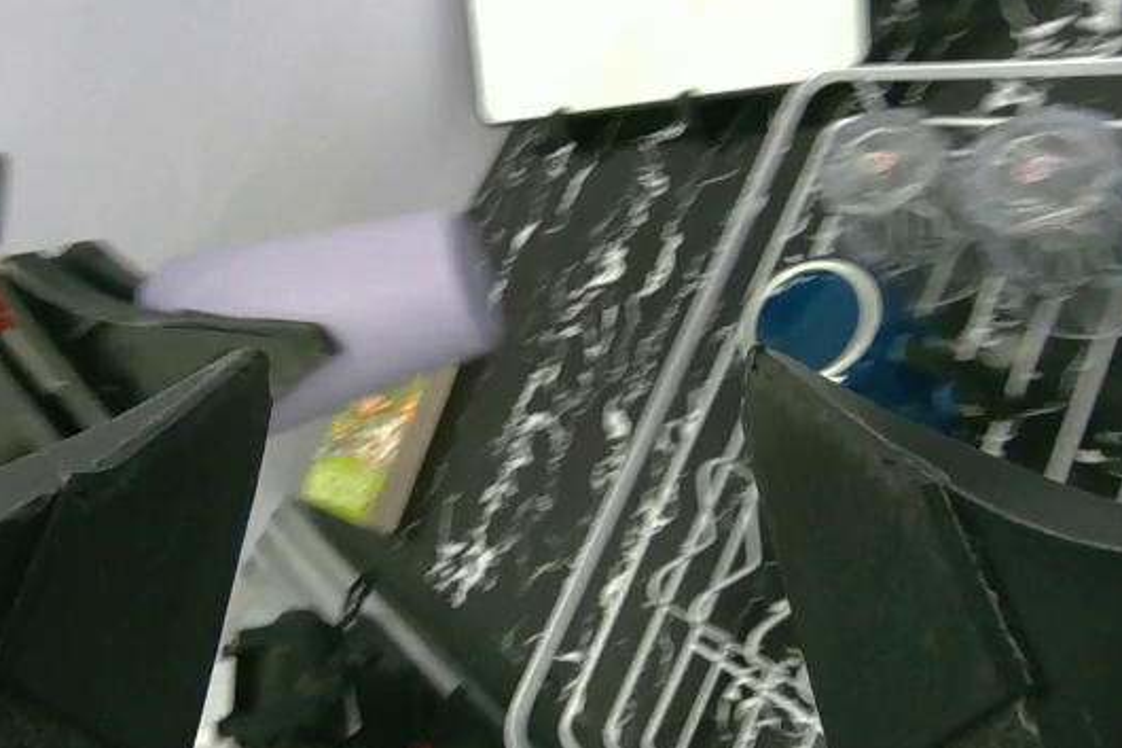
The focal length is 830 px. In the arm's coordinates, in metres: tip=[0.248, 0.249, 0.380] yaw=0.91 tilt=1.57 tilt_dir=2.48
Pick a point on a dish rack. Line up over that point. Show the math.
Dish rack: pixel (706, 683)
Going straight down, the gripper lands at: (1064, 709)
Offset right in the image ≈ -0.171 m
Offset up in the image ≈ 0.038 m
Image right, in the arm's axes = (cos(yaw), sin(yaw)) = (cos(0.91), sin(0.91)) = (0.614, 0.790)
Image up, in the arm's axes = (-sin(yaw), cos(yaw)) = (-0.790, 0.614)
Move = offset right × image right + offset up × image up = -0.171 × (0.614, 0.790) + 0.038 × (-0.790, 0.614) = (-0.135, -0.112) m
New position = tip + move = (0.248, 0.249) + (-0.135, -0.112) = (0.113, 0.137) m
Distance to move = √((-0.135)² + (-0.112)²) = 0.175 m
Lined up before moving (within 0.02 m)? 0.175 ≥ 0.02, so no
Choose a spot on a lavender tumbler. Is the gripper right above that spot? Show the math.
Lavender tumbler: pixel (401, 287)
Going straight down, the gripper lands at: (1064, 709)
Offset right in the image ≈ -0.113 m
Offset up in the image ≈ 0.120 m
Image right, in the arm's axes = (cos(yaw), sin(yaw)) = (cos(0.91), sin(0.91)) = (0.614, 0.790)
Image up, in the arm's axes = (-sin(yaw), cos(yaw)) = (-0.790, 0.614)
Move = offset right × image right + offset up × image up = -0.113 × (0.614, 0.790) + 0.120 × (-0.790, 0.614) = (-0.164, -0.016) m
New position = tip + move = (0.248, 0.249) + (-0.164, -0.016) = (0.084, 0.233) m
Distance to move = √((-0.164)² + (-0.016)²) = 0.165 m
Lined up (within 0.02 m)? 0.165 ≥ 0.02, so no
